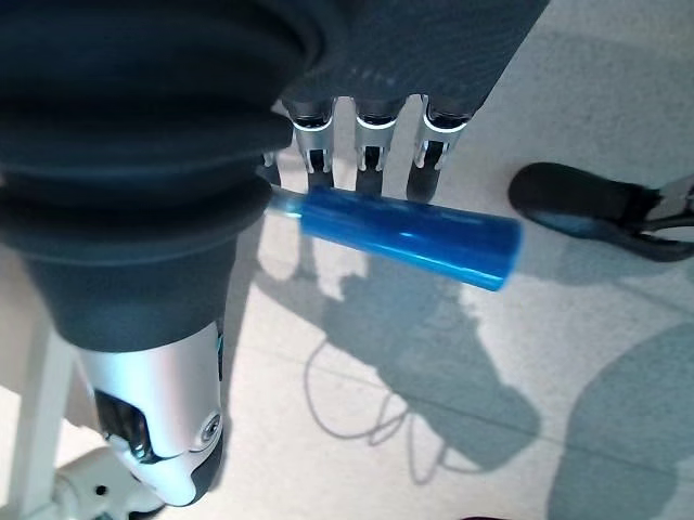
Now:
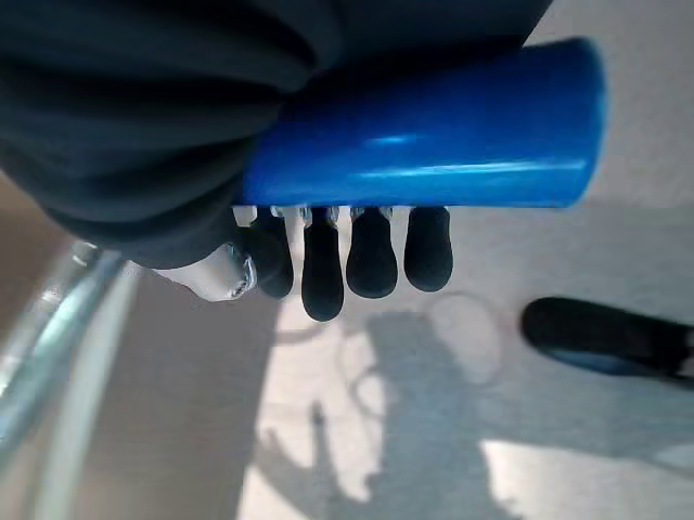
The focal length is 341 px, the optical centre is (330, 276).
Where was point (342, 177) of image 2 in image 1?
moved
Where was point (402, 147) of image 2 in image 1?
moved
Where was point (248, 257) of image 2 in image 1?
on the gripper
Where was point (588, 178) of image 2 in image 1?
moved
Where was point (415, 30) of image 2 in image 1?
on the gripper
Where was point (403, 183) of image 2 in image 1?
moved
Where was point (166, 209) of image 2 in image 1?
on the gripper
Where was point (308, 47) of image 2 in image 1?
on the gripper
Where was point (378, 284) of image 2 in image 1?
moved
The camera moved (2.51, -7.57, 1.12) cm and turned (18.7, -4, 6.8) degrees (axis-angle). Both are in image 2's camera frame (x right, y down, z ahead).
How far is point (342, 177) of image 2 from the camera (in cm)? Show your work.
In image 1: it moved, so can't triangulate
Depth ≈ 8.2 cm
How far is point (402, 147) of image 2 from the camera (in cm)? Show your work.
In image 1: it moved, so can't triangulate
Depth ≈ 7.6 cm
